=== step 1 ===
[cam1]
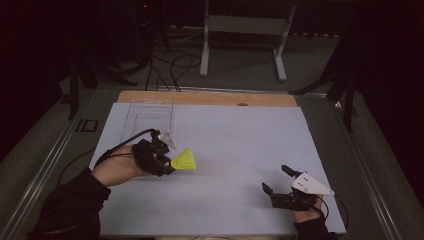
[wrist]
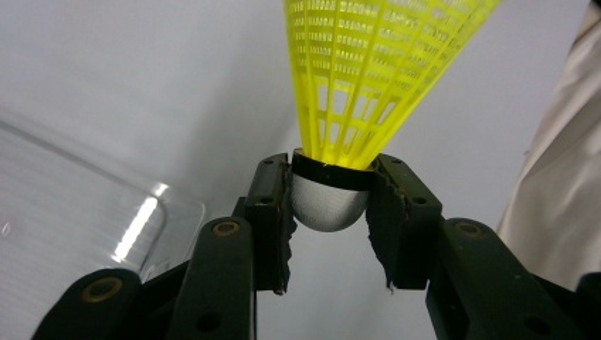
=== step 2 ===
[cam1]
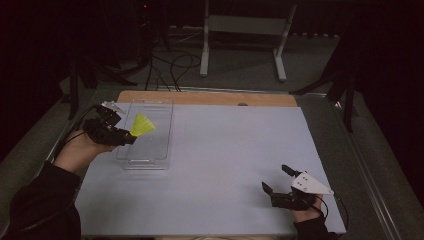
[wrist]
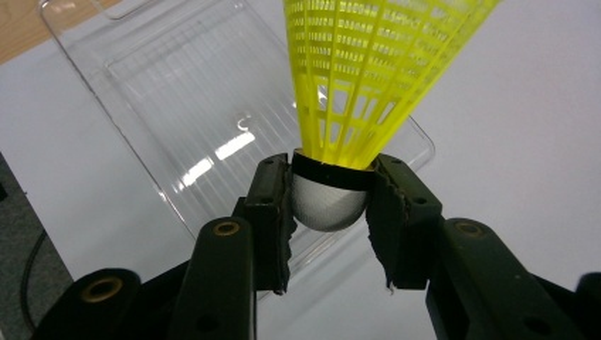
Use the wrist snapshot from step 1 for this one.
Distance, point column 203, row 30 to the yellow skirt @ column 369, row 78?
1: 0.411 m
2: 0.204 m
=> 2: 0.204 m
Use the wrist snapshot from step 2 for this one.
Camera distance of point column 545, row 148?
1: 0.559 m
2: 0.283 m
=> 2: 0.283 m
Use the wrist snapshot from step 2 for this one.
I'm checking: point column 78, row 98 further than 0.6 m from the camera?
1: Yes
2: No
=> 2: No
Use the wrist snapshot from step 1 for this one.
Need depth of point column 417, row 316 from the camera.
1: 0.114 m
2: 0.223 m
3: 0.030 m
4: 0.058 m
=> 2: 0.223 m
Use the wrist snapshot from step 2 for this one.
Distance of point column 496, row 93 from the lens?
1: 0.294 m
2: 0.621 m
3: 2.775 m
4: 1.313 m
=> 1: 0.294 m
